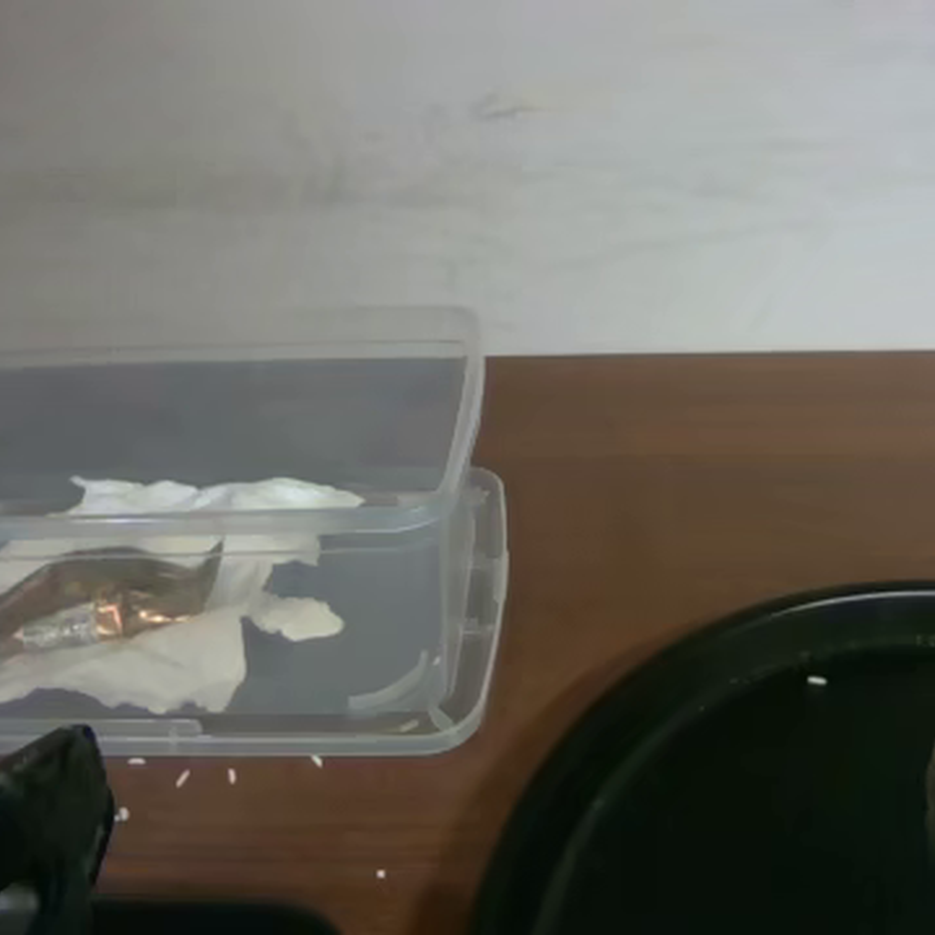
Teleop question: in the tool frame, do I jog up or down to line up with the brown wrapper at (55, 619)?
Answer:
Down
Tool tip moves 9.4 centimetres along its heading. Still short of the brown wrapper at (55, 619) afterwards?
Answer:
Yes
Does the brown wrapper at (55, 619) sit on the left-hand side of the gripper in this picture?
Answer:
Yes
